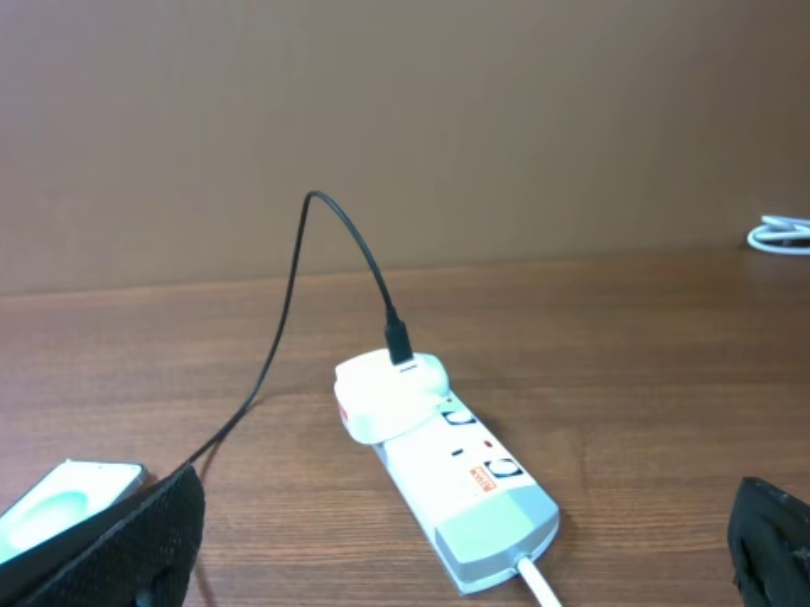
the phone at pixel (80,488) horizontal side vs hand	left
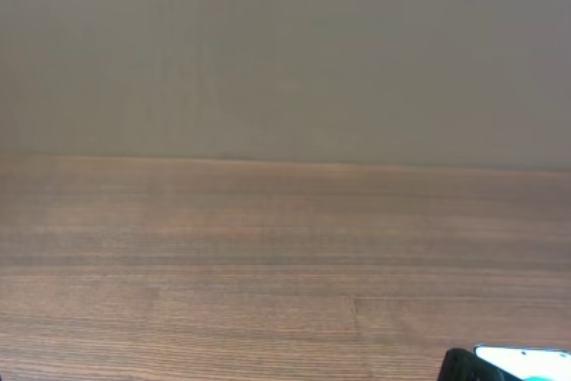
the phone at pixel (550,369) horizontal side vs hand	right
